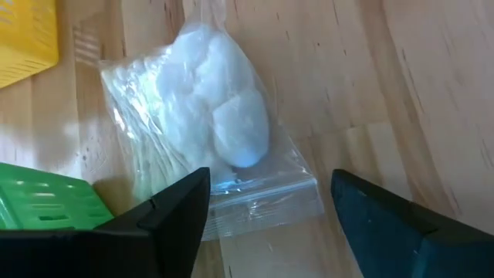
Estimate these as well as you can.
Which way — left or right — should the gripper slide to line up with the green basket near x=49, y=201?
left

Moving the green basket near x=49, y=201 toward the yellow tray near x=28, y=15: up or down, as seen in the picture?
up

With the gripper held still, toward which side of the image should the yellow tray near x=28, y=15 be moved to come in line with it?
right

